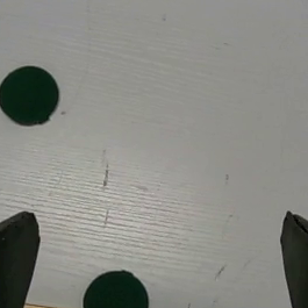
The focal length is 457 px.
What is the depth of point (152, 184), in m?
0.40
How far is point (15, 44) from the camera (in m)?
0.41
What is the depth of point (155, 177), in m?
0.40
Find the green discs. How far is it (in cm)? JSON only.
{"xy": [28, 97], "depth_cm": 40.4}
